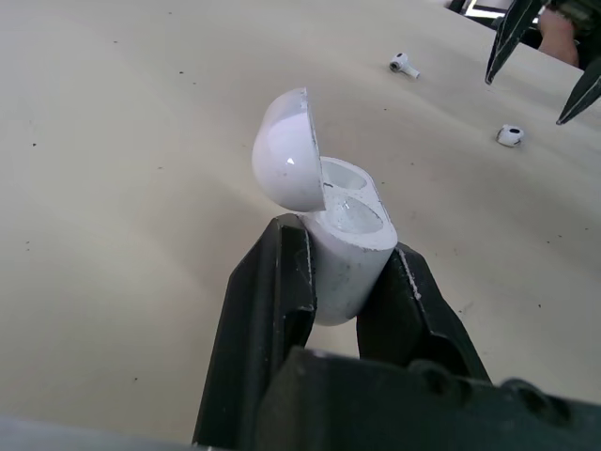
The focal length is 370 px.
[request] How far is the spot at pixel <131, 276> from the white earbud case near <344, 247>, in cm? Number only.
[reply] 7.5
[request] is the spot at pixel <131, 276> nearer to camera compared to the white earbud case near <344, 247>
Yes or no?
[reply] no
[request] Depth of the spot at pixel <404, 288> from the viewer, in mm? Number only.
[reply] 68
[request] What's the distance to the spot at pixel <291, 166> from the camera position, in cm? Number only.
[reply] 6.5
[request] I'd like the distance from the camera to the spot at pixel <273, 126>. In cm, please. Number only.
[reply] 6.7
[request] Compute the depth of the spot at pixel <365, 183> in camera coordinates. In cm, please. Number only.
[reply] 9.4
